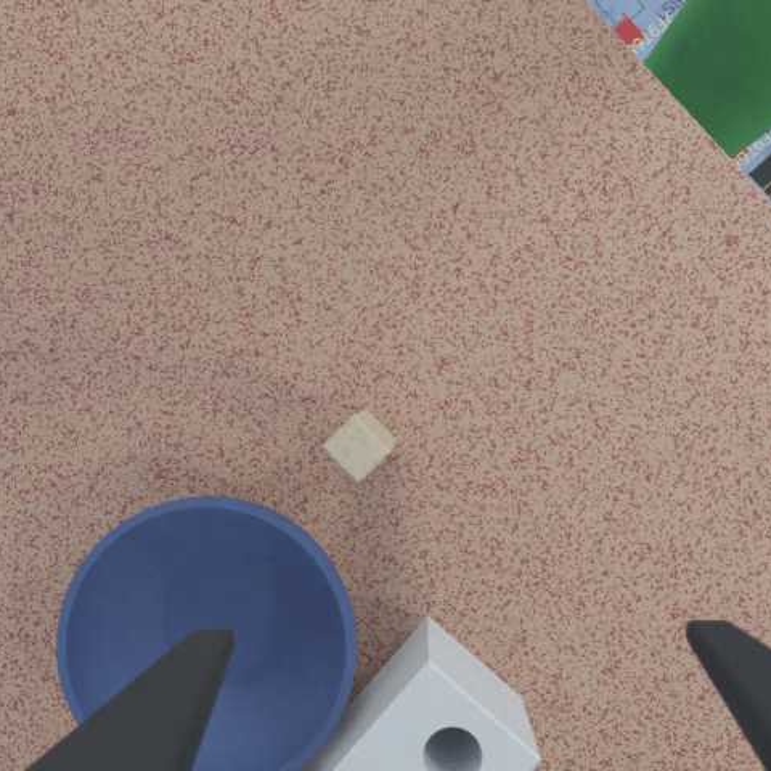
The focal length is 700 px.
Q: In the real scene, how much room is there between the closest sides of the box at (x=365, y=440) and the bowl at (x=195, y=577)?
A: 2.8 cm
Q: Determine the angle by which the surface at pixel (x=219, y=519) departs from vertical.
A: 42°
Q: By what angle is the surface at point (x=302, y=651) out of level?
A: 34°
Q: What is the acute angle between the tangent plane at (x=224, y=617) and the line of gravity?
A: 90°
